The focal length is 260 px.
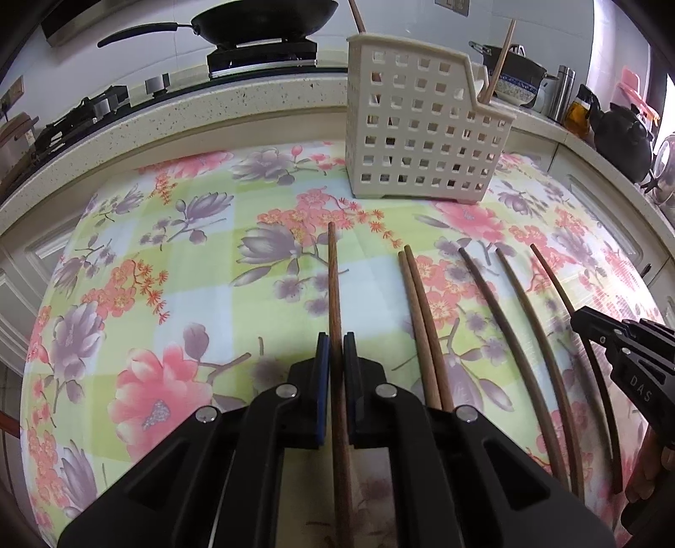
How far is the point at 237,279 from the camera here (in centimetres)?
16.9

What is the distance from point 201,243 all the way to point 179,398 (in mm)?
125

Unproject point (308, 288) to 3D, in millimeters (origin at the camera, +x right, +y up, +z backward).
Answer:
(-18, -7, -166)

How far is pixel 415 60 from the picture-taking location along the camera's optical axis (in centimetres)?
13.2

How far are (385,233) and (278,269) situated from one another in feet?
0.289

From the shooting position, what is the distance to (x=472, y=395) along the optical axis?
0.121 meters

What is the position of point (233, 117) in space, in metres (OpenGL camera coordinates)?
(-0.119, 0.185, -0.243)

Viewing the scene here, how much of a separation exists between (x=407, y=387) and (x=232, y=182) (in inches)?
9.94

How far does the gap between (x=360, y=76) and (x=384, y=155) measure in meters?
0.072

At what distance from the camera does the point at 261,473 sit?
4.5cm

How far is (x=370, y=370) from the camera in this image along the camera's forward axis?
0.306 feet

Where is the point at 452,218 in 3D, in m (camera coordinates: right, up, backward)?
(0.110, 0.056, -0.223)

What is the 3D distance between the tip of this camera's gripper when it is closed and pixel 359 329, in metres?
0.023

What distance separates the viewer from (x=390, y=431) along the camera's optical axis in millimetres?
65

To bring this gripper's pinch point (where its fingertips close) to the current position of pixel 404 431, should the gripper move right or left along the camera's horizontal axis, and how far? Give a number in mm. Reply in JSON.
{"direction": "right", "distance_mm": 19}

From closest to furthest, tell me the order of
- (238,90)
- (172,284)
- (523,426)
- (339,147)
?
(523,426) → (172,284) → (238,90) → (339,147)

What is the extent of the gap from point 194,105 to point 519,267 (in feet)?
1.205

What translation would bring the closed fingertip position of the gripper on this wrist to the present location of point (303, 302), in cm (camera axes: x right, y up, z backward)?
(-2.0, 1.9, -2.8)

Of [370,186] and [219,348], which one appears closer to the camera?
[219,348]

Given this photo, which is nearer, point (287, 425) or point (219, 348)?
point (287, 425)

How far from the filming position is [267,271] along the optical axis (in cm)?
17.4

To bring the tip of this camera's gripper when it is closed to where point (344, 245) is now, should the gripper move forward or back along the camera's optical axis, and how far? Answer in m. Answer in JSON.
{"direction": "forward", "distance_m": 0.062}

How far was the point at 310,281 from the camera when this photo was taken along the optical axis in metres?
0.170

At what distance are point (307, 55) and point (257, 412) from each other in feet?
1.820

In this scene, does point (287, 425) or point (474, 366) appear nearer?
point (287, 425)

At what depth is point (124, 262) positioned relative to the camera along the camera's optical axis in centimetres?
17.5

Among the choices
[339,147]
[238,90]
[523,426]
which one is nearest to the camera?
[523,426]
